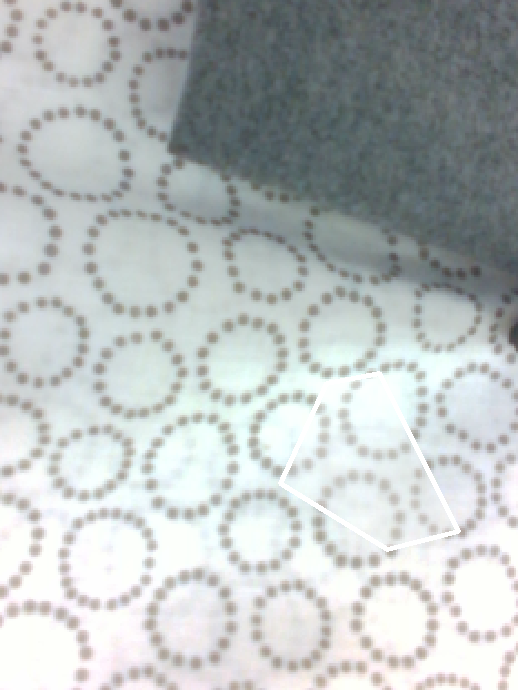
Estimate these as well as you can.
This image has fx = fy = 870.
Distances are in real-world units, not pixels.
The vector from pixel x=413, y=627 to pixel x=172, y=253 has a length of 6.9 cm.
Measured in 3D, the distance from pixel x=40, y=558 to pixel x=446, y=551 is 6.2 cm.
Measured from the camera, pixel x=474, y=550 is 14.1 cm away.
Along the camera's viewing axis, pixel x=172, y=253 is 12.8 cm out.
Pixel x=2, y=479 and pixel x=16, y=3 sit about 6.9 cm from each other.
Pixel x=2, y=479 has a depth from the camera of 12.4 cm.
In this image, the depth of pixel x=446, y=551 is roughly 14.0 cm.
